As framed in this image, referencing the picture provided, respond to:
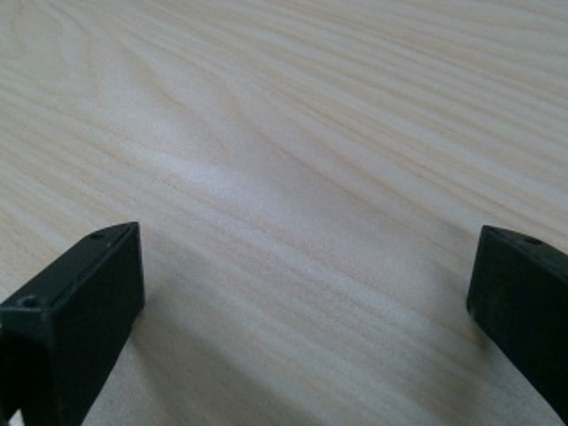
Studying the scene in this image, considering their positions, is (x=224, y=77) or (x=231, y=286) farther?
(x=224, y=77)

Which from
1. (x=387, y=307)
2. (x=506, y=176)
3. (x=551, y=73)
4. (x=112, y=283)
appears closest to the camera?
(x=112, y=283)

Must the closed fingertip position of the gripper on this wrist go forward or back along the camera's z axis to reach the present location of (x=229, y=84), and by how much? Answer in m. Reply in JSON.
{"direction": "forward", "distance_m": 0.025}

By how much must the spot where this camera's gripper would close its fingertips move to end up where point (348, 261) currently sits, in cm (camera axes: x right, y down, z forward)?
(1.4, 0.7, -0.6)

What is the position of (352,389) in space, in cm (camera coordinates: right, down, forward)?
(1.6, 4.2, 9.1)

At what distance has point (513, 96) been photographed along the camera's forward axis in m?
0.14

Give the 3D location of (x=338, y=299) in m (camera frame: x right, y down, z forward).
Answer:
(0.014, 0.023, 0.102)

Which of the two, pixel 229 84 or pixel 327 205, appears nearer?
pixel 327 205

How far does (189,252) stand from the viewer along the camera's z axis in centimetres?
10.6

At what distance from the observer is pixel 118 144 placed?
123 mm

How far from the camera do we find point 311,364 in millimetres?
94

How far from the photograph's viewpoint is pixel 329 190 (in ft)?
0.39

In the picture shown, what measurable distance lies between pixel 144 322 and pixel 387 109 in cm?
10.2

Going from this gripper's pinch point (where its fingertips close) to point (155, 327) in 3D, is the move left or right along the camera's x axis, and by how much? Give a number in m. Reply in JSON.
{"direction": "left", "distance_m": 0.037}

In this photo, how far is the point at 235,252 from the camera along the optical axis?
0.350 feet

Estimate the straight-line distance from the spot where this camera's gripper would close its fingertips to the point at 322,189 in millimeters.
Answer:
16

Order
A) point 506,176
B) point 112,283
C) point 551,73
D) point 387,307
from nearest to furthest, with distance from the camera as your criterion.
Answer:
point 112,283, point 387,307, point 506,176, point 551,73

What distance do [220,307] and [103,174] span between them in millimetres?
57

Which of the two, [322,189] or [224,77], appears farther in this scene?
[224,77]

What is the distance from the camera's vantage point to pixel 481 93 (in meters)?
0.14

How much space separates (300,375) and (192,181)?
0.207 ft

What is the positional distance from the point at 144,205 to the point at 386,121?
8.3cm

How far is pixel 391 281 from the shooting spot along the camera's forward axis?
0.10m

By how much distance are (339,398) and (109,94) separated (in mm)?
121

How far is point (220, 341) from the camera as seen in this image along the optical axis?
95 mm

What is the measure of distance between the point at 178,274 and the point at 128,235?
0.095 ft

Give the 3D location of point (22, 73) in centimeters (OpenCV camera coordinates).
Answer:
(-9.6, -5.1, 13.7)
